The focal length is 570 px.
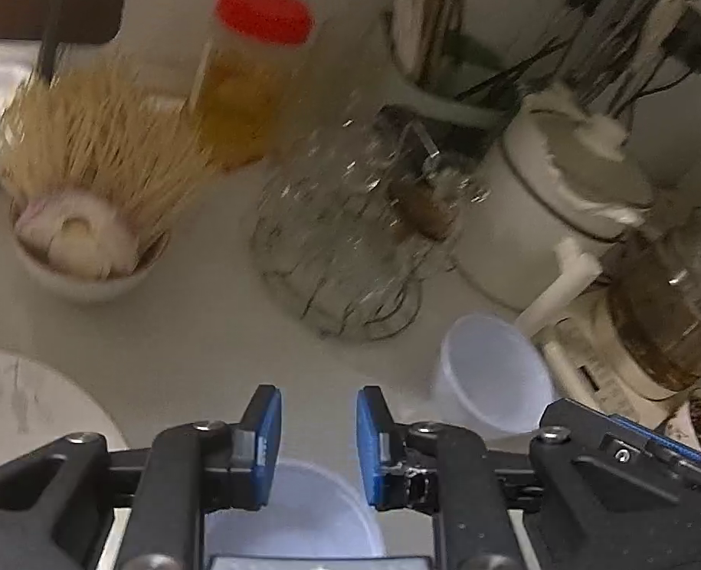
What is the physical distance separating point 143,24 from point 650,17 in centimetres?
54.2

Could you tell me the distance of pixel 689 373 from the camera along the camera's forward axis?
54.7cm

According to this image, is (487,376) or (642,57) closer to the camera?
(487,376)

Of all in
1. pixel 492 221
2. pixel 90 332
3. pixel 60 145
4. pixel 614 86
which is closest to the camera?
pixel 60 145

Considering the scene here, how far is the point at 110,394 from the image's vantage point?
0.368 meters

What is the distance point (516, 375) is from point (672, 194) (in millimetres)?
777

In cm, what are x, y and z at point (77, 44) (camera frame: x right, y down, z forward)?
(-23.5, -20.9, 42.7)

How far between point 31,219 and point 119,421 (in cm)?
14.7

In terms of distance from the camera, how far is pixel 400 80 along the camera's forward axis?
546mm

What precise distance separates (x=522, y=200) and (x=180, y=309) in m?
0.335

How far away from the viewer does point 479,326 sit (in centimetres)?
51.5

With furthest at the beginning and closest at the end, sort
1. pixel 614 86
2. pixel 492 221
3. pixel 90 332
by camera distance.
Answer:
pixel 614 86 → pixel 492 221 → pixel 90 332

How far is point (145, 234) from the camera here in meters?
0.378

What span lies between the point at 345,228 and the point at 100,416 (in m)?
0.225

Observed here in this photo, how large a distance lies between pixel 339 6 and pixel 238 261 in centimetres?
29.1

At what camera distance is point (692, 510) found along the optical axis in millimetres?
68

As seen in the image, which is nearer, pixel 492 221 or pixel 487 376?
pixel 487 376

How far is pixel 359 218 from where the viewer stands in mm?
427

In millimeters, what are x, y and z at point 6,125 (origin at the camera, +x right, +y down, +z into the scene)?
(-240, -111, 339)

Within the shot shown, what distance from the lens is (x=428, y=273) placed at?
23.51 inches

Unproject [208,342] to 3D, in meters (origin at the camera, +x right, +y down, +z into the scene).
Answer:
(-0.109, 0.045, 0.431)

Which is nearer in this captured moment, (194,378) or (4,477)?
(4,477)

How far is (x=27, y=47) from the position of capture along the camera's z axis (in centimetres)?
40.1
